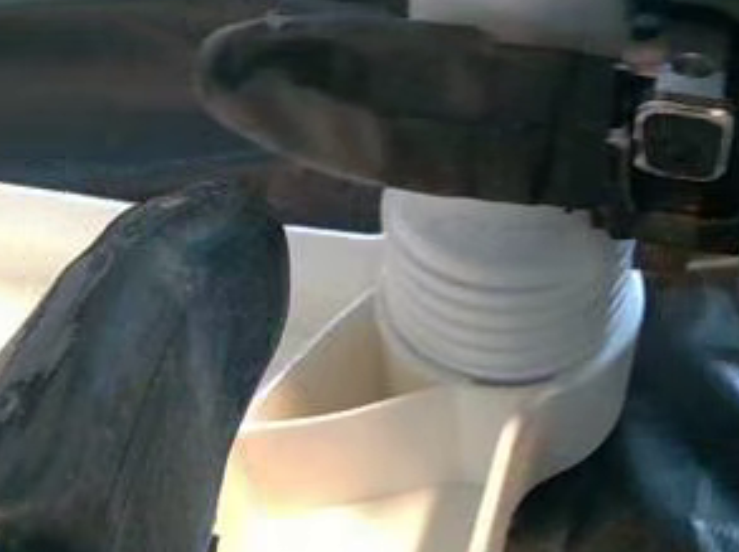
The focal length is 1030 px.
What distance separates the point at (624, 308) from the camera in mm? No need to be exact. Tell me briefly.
The point at (624, 308) is at a depth of 187 millimeters.
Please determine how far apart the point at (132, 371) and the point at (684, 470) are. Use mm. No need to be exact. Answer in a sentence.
The actual distance between the point at (132, 371) and the point at (684, 470) is close to 145 millimeters.
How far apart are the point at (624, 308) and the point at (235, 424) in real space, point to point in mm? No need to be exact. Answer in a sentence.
The point at (624, 308) and the point at (235, 424) are 113 millimeters apart.
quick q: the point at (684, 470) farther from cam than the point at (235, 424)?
yes
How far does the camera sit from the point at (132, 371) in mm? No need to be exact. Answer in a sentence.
The point at (132, 371) lies at roughly 70 millimeters from the camera.
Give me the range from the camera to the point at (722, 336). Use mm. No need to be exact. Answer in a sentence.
In this image, the depth of the point at (722, 336) is roughly 211 millimeters.
